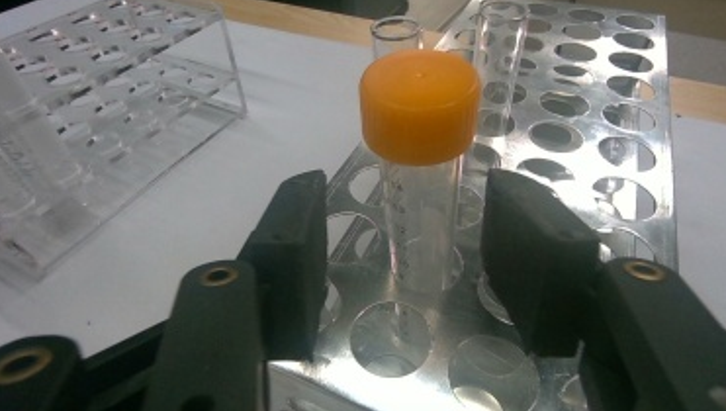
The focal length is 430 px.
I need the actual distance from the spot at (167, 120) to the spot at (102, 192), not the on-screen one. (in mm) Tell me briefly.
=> Roughly 52 mm.
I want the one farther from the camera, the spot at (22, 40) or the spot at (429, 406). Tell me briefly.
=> It's the spot at (22, 40).
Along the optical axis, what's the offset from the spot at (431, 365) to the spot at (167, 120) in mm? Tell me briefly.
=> The gap is 150 mm.
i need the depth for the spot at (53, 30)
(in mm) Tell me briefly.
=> It's 234 mm away.
